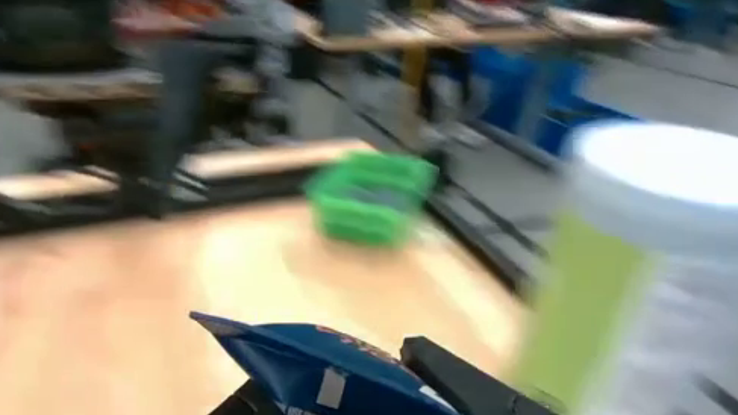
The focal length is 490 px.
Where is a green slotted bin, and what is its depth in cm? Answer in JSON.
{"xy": [382, 190], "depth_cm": 65.3}
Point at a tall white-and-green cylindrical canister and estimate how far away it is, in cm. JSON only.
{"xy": [672, 243], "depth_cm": 22.6}
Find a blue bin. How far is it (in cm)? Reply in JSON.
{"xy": [550, 144], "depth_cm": 290.5}
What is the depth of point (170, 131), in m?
0.20
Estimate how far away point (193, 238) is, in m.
0.60
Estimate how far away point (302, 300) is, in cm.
49.6
